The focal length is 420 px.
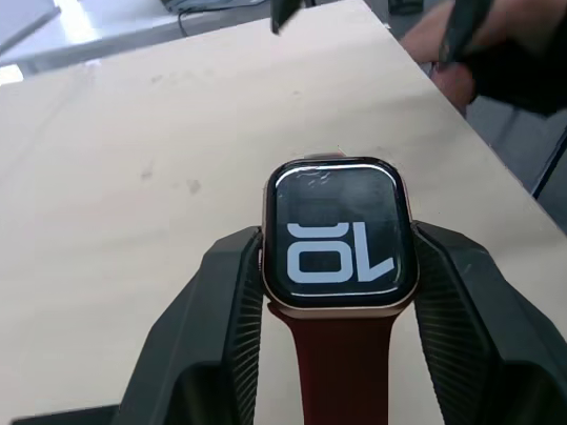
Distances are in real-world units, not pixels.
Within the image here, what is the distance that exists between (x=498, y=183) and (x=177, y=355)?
26.4 cm

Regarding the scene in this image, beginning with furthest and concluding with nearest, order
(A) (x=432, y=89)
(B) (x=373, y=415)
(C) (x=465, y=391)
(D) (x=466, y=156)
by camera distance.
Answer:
1. (A) (x=432, y=89)
2. (D) (x=466, y=156)
3. (B) (x=373, y=415)
4. (C) (x=465, y=391)

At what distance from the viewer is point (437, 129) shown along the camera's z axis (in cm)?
34.4

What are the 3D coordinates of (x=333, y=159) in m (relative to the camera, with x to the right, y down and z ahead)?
(0.013, -0.014, 0.106)

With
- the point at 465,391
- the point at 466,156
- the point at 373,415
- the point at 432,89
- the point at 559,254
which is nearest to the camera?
the point at 465,391

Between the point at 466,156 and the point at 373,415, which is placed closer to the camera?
the point at 373,415

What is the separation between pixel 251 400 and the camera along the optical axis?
78mm

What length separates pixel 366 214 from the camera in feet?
0.312

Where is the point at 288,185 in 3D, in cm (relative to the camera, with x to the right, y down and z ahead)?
(0.1, -0.7, 10.3)

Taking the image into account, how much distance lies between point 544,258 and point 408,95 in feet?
0.828

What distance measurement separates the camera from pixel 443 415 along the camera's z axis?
0.254ft

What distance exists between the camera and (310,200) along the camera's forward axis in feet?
0.327

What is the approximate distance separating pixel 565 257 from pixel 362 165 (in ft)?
0.576

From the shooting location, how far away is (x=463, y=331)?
0.066 meters

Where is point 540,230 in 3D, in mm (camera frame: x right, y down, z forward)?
(147, 11, 231)

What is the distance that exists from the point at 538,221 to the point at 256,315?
0.217 metres

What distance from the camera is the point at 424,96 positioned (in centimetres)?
41.5

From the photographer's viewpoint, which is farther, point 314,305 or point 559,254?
point 559,254

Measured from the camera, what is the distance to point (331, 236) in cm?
9.4

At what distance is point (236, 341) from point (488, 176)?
263mm

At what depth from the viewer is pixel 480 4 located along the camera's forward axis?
191 mm

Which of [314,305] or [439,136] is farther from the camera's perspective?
[439,136]
